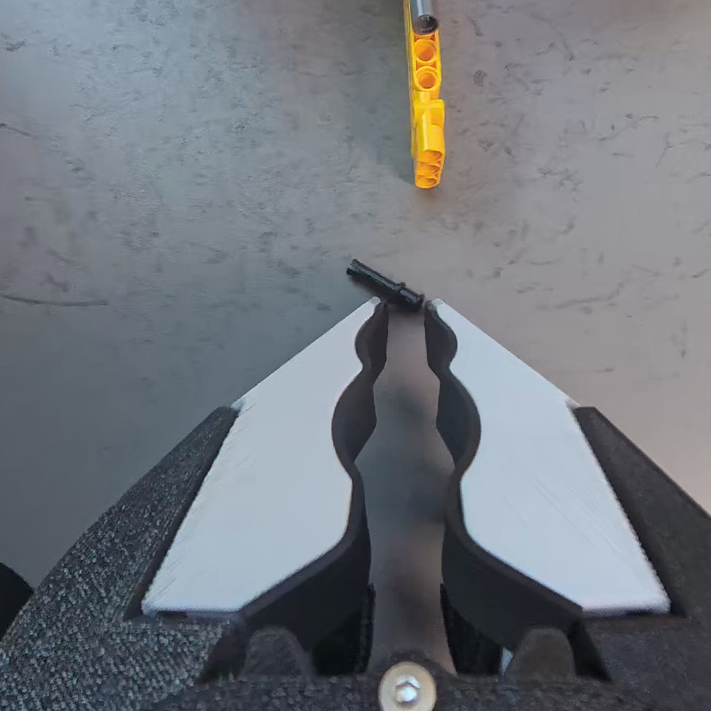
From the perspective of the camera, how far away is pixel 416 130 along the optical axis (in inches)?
5.51

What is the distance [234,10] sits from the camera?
0.563ft

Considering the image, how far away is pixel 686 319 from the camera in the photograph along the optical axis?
0.485 ft

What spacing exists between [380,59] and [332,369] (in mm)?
115

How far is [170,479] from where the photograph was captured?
8.4 centimetres

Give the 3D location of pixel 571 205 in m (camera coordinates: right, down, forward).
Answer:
(0.069, -0.047, 0.155)

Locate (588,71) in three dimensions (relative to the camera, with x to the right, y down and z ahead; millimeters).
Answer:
(77, -92, 160)

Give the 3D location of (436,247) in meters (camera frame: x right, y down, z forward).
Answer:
(0.027, -0.033, 0.157)

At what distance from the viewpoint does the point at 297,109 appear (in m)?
0.166

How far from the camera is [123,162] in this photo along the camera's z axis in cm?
16.8

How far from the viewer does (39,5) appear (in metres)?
0.177

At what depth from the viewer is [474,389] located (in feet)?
0.321

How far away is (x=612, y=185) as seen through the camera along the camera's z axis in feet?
0.508
